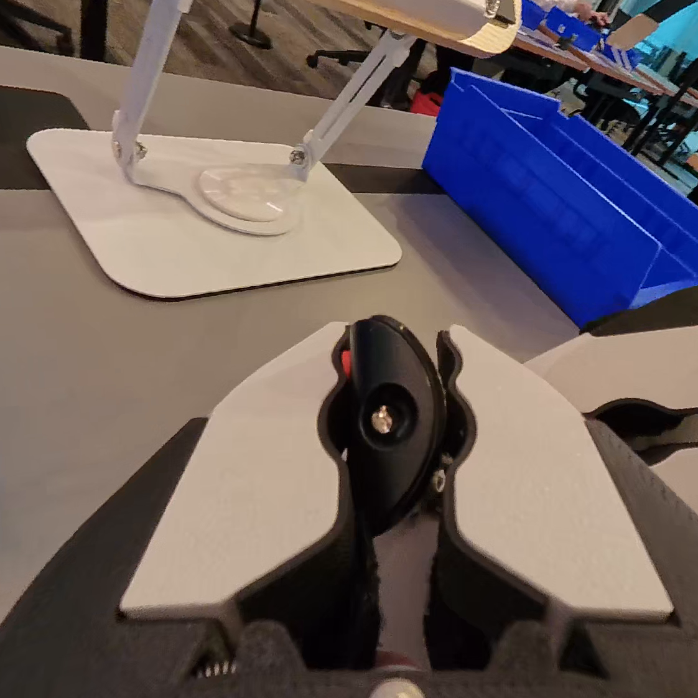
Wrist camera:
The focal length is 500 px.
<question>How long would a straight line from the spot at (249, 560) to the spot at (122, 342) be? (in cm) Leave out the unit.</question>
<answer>21.9</answer>
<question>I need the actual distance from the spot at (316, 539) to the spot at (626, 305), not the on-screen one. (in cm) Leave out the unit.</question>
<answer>42.0</answer>
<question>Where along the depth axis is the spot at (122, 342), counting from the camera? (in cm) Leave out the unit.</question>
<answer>26.2</answer>
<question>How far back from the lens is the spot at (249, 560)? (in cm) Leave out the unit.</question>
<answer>6.8</answer>
